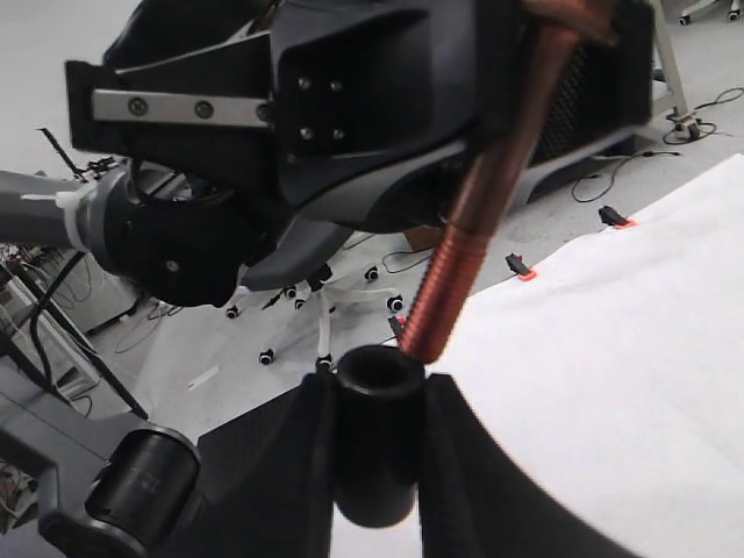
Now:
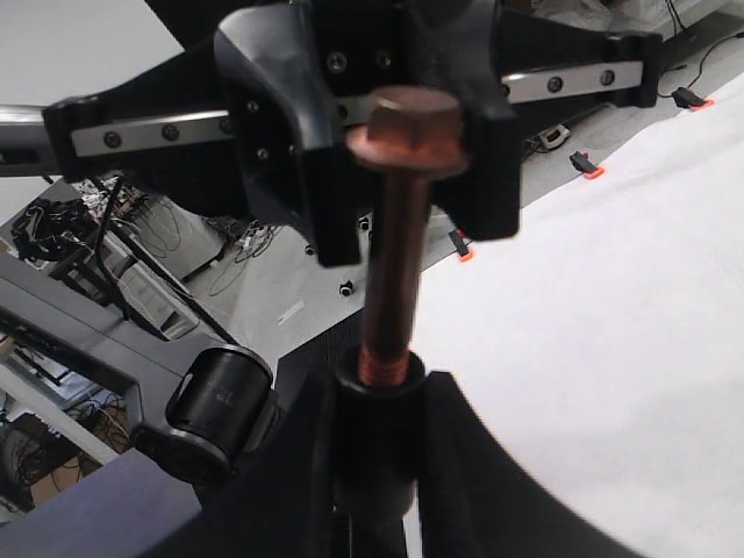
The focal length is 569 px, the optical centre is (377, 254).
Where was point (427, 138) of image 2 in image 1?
moved
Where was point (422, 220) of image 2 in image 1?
moved
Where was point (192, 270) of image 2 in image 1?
[99, 323]
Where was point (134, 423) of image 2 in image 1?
[47, 510]
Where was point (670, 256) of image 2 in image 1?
[598, 364]
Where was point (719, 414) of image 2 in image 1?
[645, 527]
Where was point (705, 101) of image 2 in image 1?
[627, 221]
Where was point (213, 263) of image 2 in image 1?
[123, 317]
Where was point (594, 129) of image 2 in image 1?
[516, 224]
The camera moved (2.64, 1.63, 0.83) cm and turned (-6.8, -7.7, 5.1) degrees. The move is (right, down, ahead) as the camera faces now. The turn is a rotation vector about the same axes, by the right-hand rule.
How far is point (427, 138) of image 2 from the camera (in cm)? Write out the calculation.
Same point in image 1: it moved, so can't triangulate
Depth by eye ≈ 7.8 cm
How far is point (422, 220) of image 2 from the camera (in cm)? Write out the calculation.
Same point in image 1: it moved, so can't triangulate
Depth by eye ≈ 8.7 cm
